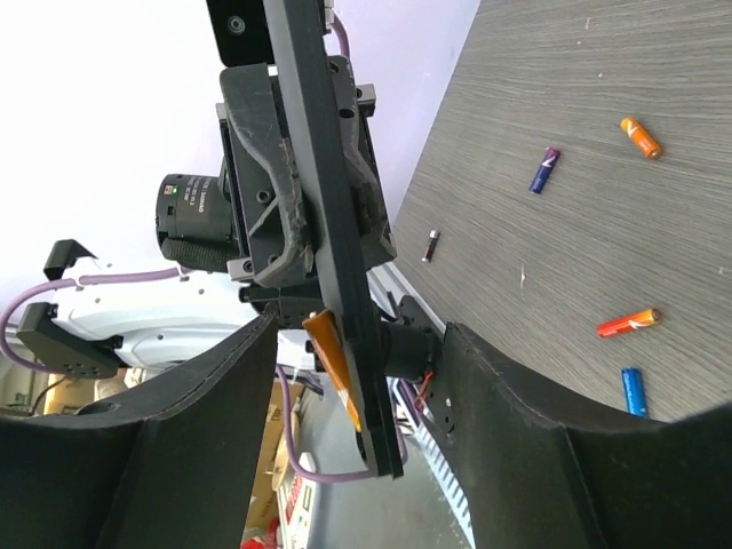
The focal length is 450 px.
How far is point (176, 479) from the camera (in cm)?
7.1
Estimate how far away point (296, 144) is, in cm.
12.9
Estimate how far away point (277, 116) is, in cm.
18.8
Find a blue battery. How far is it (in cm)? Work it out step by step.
Pixel: (547, 165)
Edges: (534, 193), (554, 149)
Span in pixels = sqrt((554 - 534)^2 + (193 - 149)^2) = 48 px
Real span: about 4.2 cm
Distance = focal length * real span / span in pixels = 450 * 4.2 / 48 = 39.4 cm
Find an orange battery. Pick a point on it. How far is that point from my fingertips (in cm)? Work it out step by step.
Where the fingertips would meet: at (359, 328), depth: about 14.9 cm
Orange battery: at (649, 317), depth: about 28.8 cm
Ahead = object depth - fingertip depth = 28.8 - 14.9 = 13.9 cm
Right of the fingertips: about 18.5 cm
Down from the fingertips: about 1.0 cm
Straight-line distance = sqrt(ahead^2 + right^2 + down^2) = sqrt(13.9^2 + 18.5^2 + 1.0^2) = 23.2 cm
